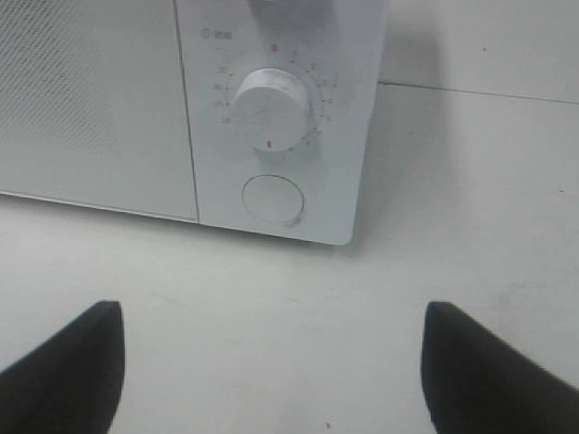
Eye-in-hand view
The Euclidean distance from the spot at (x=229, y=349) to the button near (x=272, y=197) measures 9 cm.
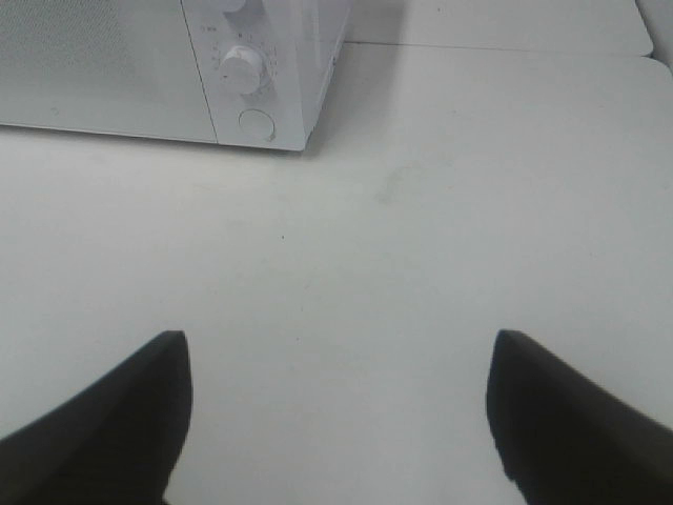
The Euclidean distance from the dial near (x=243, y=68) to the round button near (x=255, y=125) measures 8 cm.
